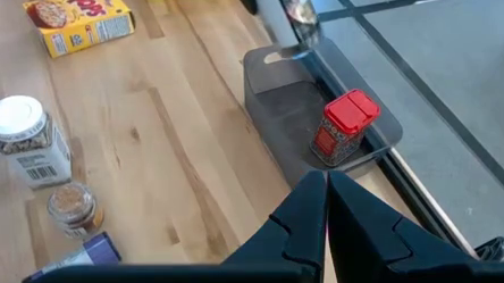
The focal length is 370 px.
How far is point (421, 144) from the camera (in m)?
1.708
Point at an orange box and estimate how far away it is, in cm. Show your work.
Pixel: (81, 19)
Edges: (39, 30), (126, 6)
Size in the image = sqrt((126 - 39)**2 + (30 - 6)**2) = 90 px
Physical size ~ 11.9 cm
Distance = focal length * physical size / size in the image = 370 * 11.9 / 90 = 48.9 cm
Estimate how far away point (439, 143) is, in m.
1.735
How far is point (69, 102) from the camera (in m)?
0.473
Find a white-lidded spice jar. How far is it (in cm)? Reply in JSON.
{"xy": [25, 131], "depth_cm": 32.7}
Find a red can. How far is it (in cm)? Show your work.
Pixel: (353, 110)
Edges: (320, 159), (363, 92)
Size in the image = sqrt((363 - 320)**2 + (159 - 92)**2) = 80 px
Physical size ~ 10.3 cm
Distance = focal length * physical size / size in the image = 370 * 10.3 / 80 = 47.6 cm
